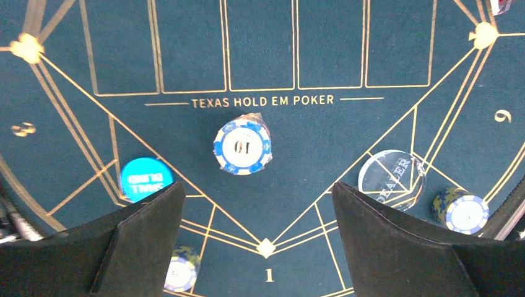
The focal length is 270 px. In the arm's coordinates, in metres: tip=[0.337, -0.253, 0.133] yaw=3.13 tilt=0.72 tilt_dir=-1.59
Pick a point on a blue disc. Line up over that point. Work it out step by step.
Blue disc: at (147, 176)
Where the gripper would land: (260, 167)
Gap right in the image ~ -0.111 m
Gap up in the image ~ -0.022 m
Image right, in the arm's axes = (cos(yaw), sin(yaw)) = (cos(3.13), sin(3.13)) = (-1.000, 0.012)
Image up, in the arm's axes = (-sin(yaw), cos(yaw)) = (-0.012, -1.000)
Move = gap right * image right + gap up * image up = -0.111 * (-1.000, 0.012) + (-0.022) * (-0.012, -1.000) = (0.111, 0.021) m
Goal = tip + move = (0.337, -0.253) + (0.111, 0.021) = (0.448, -0.232) m
Length of the move = sqrt(0.111**2 + 0.021**2) = 0.113 m
Lined up before the move (within 0.02 m)? 0.113 >= 0.02, so no
